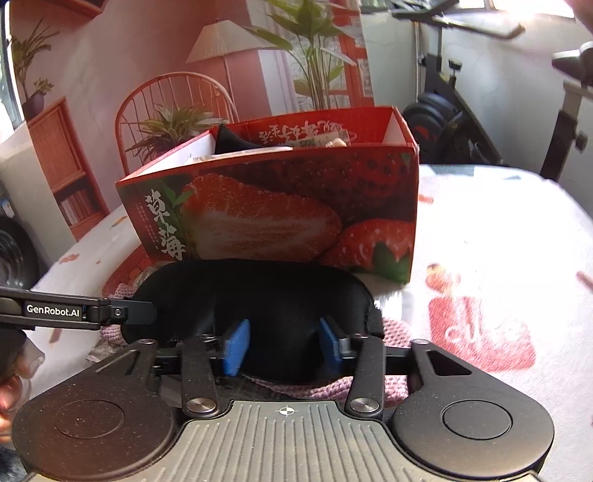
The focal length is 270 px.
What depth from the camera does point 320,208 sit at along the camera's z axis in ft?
0.700

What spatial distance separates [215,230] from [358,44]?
36.56 inches

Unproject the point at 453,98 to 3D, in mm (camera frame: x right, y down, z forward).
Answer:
(629, -594, 748)

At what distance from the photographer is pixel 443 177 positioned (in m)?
0.412

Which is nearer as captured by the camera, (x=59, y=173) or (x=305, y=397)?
(x=305, y=397)

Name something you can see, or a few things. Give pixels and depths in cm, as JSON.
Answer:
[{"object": "floor lamp", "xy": [226, 41], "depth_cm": 65.8}, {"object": "wooden bookshelf", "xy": [63, 162], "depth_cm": 70.6}, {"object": "pink backdrop wall", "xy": [122, 48], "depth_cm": 57.2}]

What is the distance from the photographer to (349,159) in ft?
0.596

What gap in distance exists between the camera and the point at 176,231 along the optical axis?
283 millimetres

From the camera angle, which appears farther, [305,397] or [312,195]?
[312,195]

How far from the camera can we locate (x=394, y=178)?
179 millimetres

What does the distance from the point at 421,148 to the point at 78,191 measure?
1.395 m

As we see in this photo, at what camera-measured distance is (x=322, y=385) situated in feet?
0.446

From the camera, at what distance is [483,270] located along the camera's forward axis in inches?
8.91

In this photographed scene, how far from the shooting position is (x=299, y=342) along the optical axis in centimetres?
14.2

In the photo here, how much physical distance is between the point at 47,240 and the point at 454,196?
171.5cm

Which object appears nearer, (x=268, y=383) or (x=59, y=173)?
(x=268, y=383)

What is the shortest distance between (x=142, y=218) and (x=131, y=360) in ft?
0.835

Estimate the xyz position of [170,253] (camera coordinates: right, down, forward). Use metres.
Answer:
(-0.133, -0.007, 0.311)
